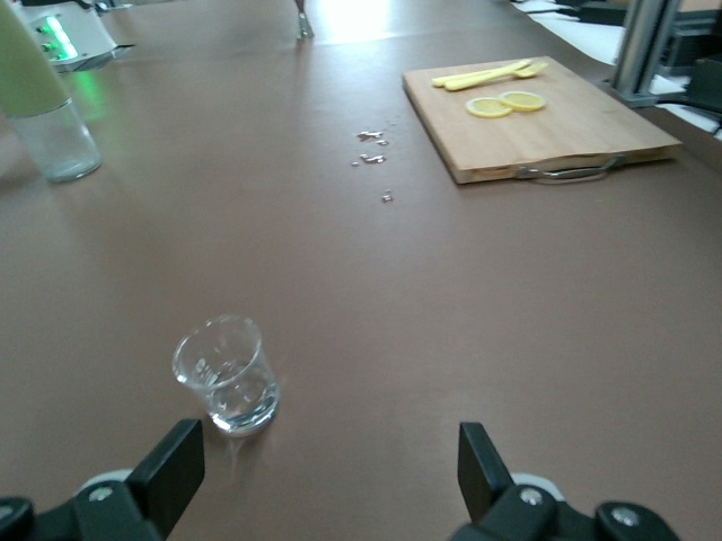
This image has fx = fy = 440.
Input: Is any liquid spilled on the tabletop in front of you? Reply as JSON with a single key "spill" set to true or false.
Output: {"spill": true}
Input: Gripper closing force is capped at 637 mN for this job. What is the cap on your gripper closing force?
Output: The gripper closing force is capped at 637 mN.
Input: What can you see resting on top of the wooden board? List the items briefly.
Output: Yellow slices and yellow-green utensils
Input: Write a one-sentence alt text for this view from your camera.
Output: A small clear glass stands on a brown table in front of two black gripper fingers, with a cutting board behind it.
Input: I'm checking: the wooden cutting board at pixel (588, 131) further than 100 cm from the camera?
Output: No.
